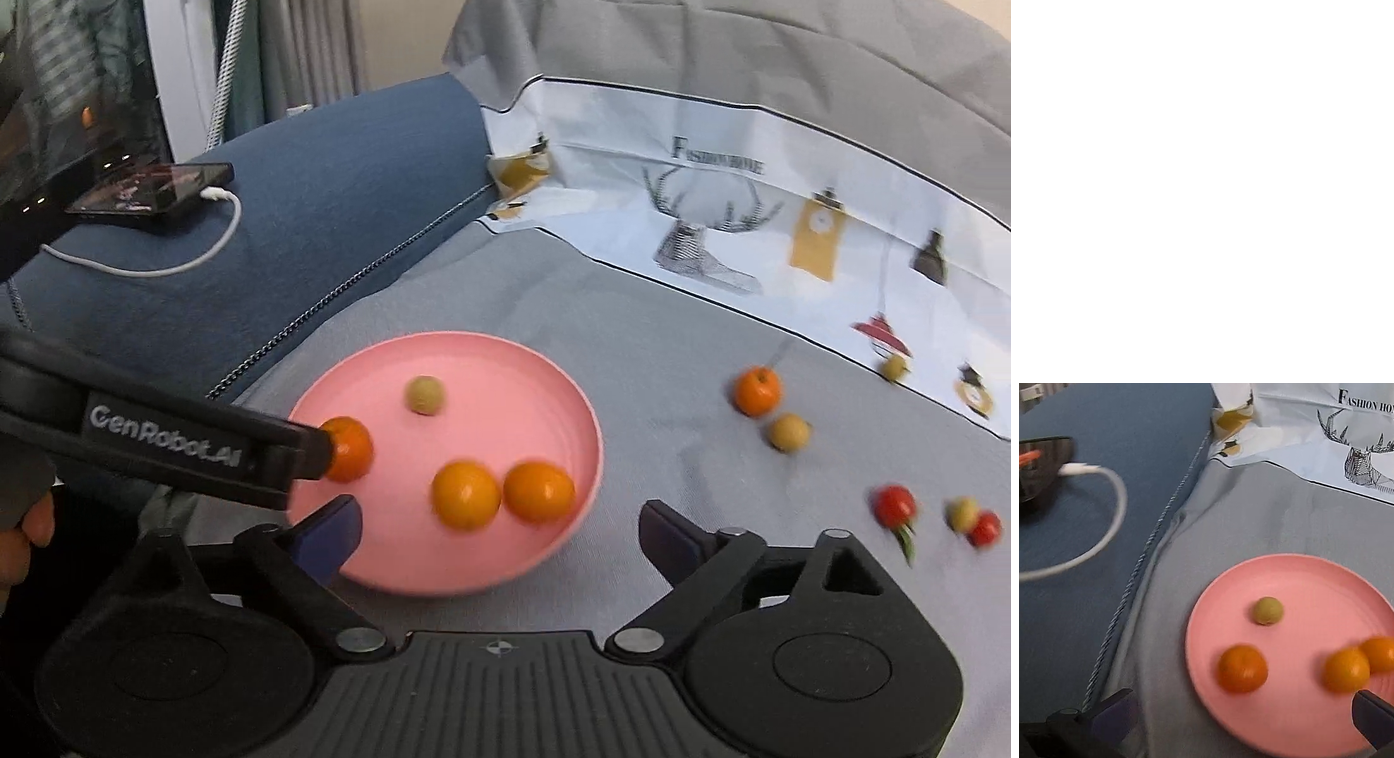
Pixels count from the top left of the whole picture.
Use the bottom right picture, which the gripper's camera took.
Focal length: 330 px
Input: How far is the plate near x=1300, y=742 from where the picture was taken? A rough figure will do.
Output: That's 8 in.
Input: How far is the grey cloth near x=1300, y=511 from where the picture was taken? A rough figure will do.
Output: That's 16 in.
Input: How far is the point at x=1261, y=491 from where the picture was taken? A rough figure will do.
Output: That's 17 in.
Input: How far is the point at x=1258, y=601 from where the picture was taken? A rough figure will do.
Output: That's 12 in.
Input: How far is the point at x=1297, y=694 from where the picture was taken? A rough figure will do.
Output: That's 10 in.
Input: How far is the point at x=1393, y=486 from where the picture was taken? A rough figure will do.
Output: That's 19 in.
